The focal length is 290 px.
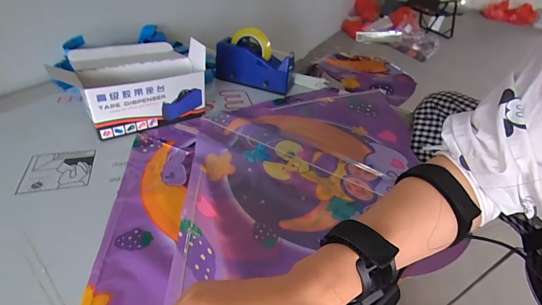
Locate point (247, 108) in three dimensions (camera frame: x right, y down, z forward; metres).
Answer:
(-0.054, -0.104, 0.682)

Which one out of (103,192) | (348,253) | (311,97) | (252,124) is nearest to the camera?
(348,253)

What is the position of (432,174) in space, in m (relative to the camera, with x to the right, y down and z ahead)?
(0.151, 0.021, 0.270)

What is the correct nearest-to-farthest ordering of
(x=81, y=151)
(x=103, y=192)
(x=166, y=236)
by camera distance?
(x=166, y=236) → (x=103, y=192) → (x=81, y=151)

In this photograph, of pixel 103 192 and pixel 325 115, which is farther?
pixel 325 115

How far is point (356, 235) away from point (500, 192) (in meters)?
0.138

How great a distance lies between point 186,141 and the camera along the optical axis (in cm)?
56.0

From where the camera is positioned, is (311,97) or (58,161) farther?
(311,97)

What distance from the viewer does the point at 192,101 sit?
602mm

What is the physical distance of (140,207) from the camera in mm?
419

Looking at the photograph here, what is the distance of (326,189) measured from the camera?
49.2cm

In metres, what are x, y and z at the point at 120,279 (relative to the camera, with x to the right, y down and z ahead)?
(-0.175, 0.148, 0.334)

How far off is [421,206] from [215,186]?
312mm

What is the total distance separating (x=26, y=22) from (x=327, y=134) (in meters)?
1.283

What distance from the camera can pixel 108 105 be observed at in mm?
498

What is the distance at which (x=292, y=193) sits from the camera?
47.4 cm

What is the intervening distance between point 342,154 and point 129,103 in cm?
41.1

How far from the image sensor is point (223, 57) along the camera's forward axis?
0.761 meters

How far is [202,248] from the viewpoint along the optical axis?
345 millimetres

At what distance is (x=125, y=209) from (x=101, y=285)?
11.2 centimetres

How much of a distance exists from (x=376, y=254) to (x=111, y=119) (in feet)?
1.621

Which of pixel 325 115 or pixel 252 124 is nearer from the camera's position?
pixel 252 124

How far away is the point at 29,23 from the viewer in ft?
3.722
